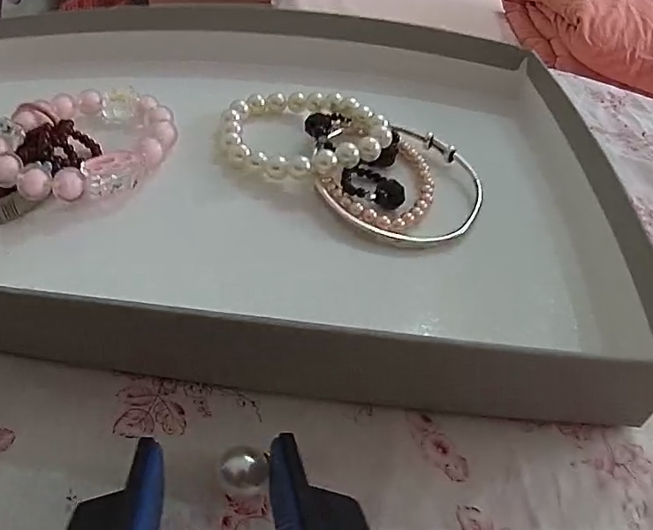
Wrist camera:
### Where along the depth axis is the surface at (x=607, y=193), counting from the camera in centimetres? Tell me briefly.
Looks like 19.4 cm.

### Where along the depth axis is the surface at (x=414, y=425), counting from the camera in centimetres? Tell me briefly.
Looks like 14.4 cm.

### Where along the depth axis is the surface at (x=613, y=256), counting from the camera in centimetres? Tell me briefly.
Looks like 18.4 cm.

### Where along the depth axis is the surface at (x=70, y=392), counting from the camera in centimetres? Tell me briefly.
Looks like 13.7 cm.

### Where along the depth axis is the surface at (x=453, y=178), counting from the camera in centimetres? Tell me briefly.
Looks like 22.6 cm.

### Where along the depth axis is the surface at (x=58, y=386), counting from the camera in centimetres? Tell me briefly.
Looks like 13.8 cm.

